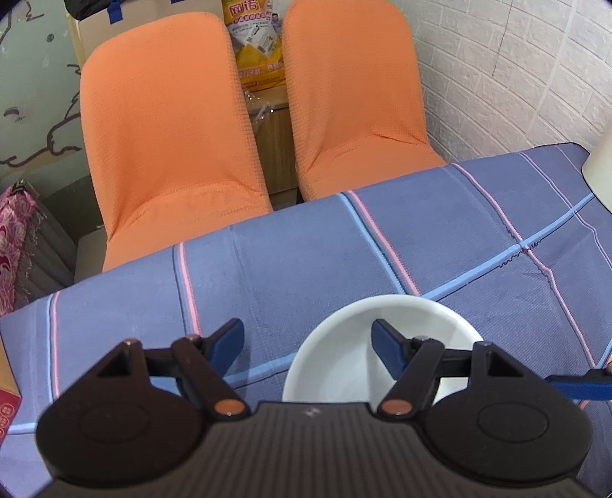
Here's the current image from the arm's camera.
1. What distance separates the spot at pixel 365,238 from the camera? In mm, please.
about 227 millimeters
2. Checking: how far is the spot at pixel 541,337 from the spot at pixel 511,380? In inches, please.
about 7.0 inches
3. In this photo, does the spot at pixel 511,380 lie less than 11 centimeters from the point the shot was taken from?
yes
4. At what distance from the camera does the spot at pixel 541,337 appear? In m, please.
about 0.176 meters
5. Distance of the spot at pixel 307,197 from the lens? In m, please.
about 0.638 meters
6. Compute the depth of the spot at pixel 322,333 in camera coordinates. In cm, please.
about 13.3 centimeters
